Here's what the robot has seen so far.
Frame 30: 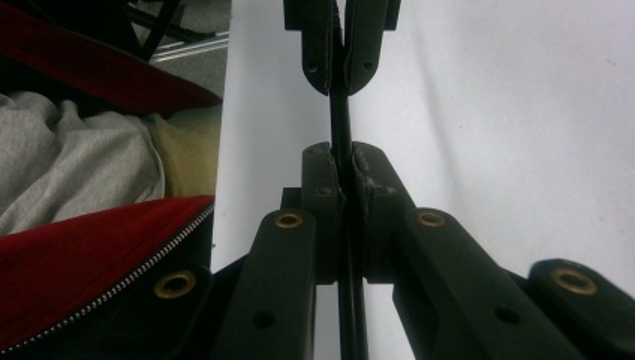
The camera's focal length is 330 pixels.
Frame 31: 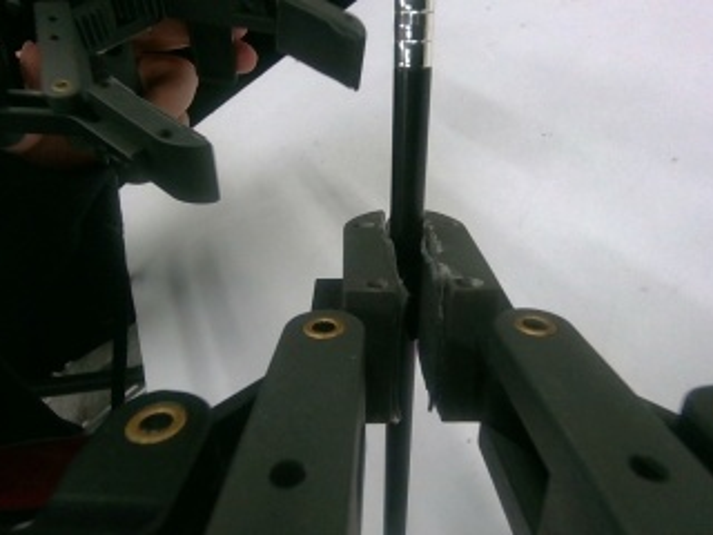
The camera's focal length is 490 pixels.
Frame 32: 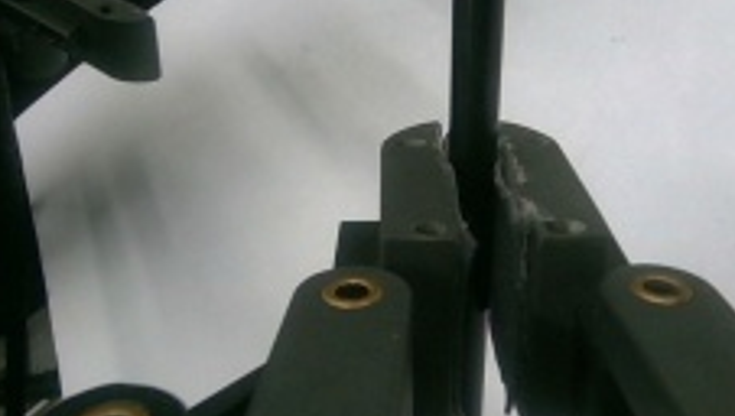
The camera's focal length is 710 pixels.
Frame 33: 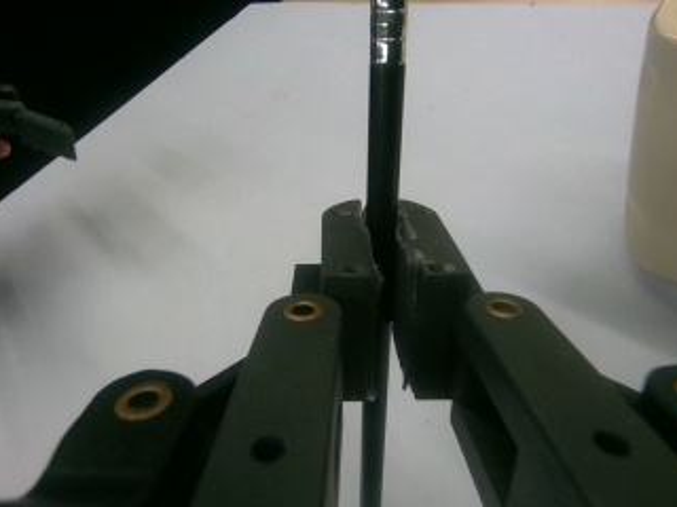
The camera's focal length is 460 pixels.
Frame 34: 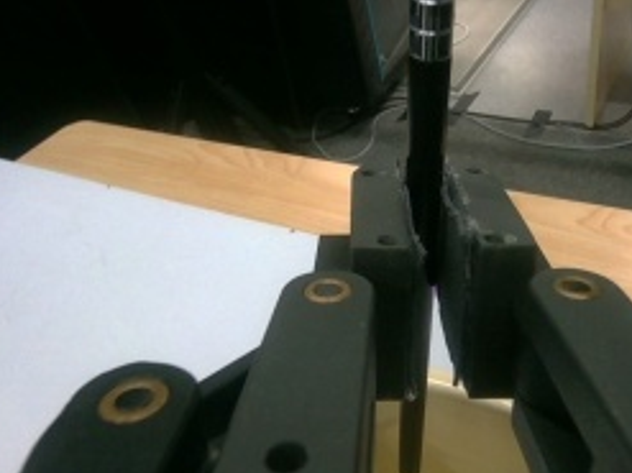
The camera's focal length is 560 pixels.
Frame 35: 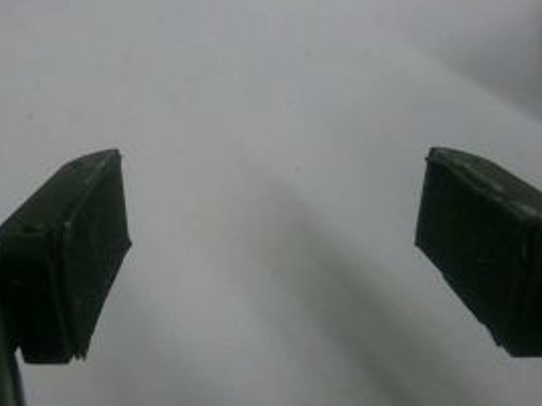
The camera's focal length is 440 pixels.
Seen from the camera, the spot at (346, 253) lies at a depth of 14.8 cm.
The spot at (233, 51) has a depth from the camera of 19.8 cm.
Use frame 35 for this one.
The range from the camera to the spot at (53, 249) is 6.8 cm.
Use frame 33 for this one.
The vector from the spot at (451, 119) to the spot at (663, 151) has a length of 17.3 cm.
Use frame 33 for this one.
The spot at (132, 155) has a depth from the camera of 45.6 cm.
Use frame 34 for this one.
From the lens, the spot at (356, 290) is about 7.5 cm away.
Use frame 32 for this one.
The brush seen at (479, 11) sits 9.1 cm from the camera.
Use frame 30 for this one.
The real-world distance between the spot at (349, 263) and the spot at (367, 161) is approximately 2.8 cm.
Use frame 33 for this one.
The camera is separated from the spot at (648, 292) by 18.5 cm.
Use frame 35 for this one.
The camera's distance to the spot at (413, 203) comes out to 15.3 cm.
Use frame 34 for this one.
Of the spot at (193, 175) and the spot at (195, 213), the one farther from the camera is the spot at (193, 175).
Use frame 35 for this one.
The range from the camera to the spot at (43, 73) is 20.9 cm.
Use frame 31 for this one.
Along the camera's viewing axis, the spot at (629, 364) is 15.4 cm out.
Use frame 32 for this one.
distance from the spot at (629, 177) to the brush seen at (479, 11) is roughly 13.5 cm
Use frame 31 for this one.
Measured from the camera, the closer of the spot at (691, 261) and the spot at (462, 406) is the spot at (462, 406).
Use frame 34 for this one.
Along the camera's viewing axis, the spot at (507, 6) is 219.3 cm out.
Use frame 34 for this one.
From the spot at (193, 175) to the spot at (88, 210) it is 9.4 cm.
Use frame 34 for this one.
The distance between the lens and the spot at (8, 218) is 50.4 cm.
